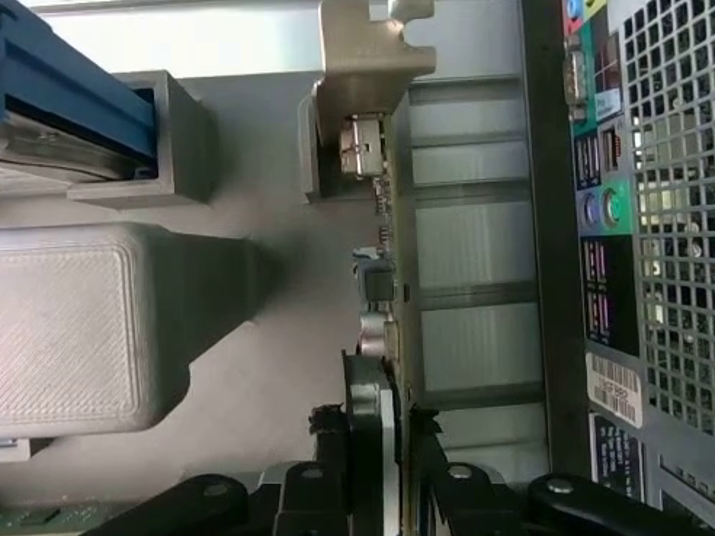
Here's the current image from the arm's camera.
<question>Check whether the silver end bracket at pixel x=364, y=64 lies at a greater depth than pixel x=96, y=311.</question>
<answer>yes</answer>
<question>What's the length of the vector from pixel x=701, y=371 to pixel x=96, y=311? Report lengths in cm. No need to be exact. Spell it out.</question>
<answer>fourteen centimetres</answer>
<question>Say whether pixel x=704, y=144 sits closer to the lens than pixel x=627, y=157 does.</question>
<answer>yes</answer>
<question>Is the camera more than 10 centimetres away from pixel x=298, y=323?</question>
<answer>yes</answer>
